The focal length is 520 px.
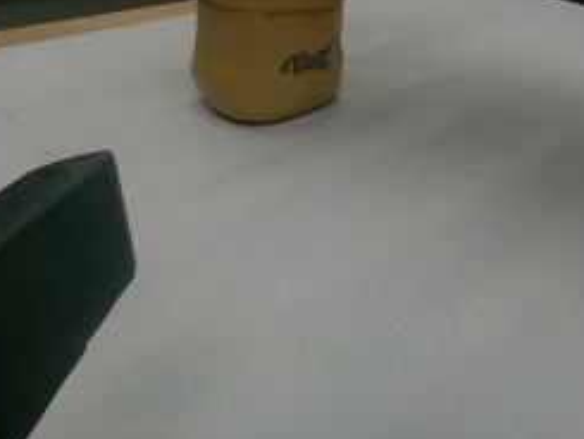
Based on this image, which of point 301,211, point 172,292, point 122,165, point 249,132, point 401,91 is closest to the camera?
point 172,292

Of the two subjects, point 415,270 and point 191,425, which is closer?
point 191,425

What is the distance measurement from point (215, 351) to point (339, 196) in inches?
3.73

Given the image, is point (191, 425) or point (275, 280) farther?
point (275, 280)

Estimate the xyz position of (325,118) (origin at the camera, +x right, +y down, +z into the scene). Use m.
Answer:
(0.020, -0.058, 0.294)

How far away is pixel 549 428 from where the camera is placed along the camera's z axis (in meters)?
0.141

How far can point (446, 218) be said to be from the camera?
0.220 metres

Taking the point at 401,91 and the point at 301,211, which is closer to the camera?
the point at 301,211

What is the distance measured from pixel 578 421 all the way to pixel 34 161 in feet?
0.803

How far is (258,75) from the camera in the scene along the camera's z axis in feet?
0.863

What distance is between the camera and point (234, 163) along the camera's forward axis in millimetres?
254

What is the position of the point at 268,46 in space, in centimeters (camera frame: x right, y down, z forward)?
(-1.1, -8.5, 25.6)

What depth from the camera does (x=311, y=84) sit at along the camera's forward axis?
0.917 feet

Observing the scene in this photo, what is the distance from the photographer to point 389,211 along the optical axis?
22.3 centimetres

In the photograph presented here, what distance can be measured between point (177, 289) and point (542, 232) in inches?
5.92

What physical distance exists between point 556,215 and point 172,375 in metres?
0.173

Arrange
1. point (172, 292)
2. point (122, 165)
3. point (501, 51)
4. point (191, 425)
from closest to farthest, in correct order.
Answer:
1. point (191, 425)
2. point (172, 292)
3. point (122, 165)
4. point (501, 51)

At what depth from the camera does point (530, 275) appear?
0.626 ft

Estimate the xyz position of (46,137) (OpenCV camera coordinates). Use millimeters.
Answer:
(-120, -41, 271)

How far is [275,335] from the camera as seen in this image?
0.170 m

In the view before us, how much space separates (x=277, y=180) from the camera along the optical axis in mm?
243
